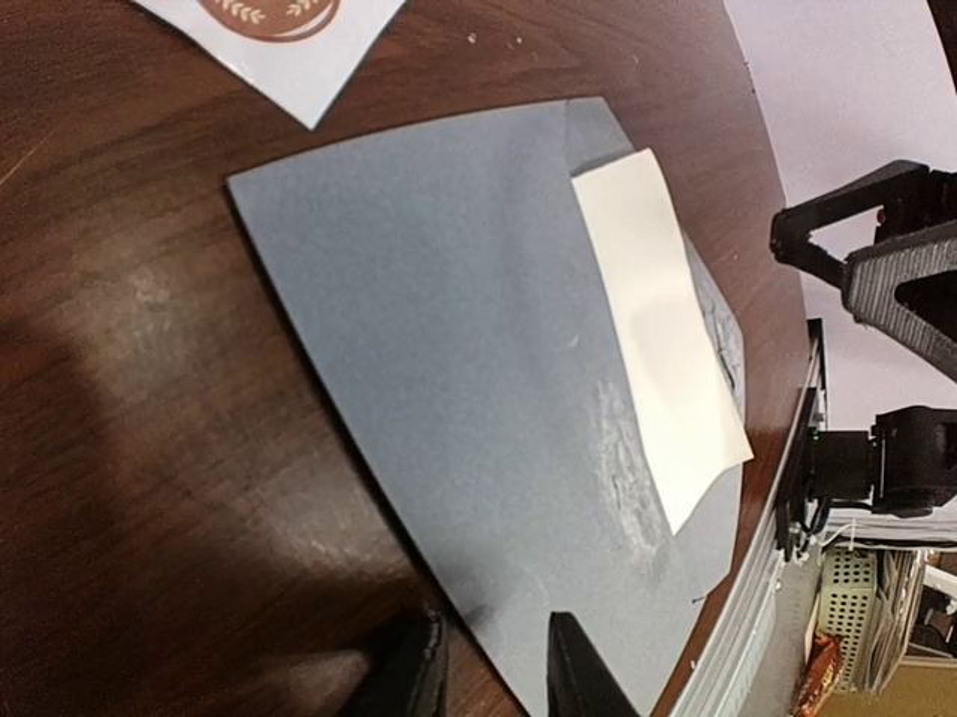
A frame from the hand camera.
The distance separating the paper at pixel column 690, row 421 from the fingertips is 12 cm.
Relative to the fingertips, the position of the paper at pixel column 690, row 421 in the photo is higher.
